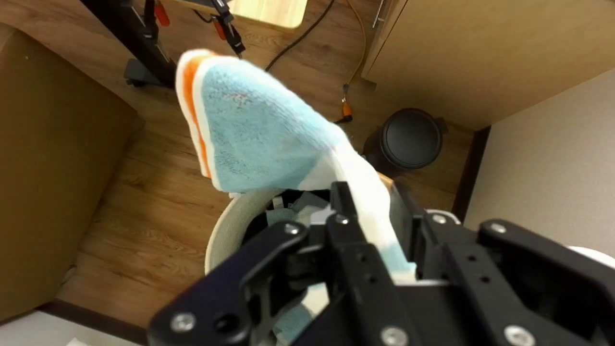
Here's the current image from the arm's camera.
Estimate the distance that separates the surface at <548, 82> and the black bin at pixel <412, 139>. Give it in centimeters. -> approx. 40 centimeters
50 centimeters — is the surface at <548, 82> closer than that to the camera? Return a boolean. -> false
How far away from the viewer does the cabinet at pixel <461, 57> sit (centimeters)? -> approx. 103 centimeters
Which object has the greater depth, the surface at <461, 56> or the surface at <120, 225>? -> the surface at <120, 225>
